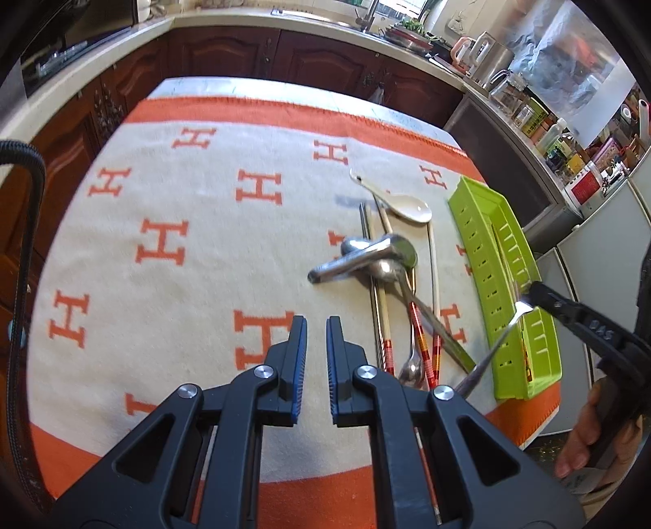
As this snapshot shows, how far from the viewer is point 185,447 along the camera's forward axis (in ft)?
0.141

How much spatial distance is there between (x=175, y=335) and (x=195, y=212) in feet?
0.366

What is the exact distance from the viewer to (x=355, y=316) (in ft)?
0.657

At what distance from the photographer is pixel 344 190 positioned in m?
0.272

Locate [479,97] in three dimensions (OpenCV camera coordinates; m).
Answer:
(0.598, -0.592, 0.650)

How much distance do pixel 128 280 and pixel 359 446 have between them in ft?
0.718

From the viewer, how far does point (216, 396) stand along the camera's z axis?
6.7 centimetres

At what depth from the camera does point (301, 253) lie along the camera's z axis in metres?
0.215

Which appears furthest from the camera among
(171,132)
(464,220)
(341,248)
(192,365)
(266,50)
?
(266,50)

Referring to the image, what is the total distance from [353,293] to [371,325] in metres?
0.032

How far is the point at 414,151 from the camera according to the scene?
0.382 m

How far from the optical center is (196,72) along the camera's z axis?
58.3 cm

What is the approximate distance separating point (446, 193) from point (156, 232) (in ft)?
1.248

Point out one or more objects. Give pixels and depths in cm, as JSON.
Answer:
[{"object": "tray", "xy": [484, 261], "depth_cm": 25.2}]

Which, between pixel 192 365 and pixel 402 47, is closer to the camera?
pixel 192 365

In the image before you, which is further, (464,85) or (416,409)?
(464,85)

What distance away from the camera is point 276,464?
0.124 m

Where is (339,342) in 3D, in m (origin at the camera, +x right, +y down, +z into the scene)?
(0.008, 0.035, 0.096)
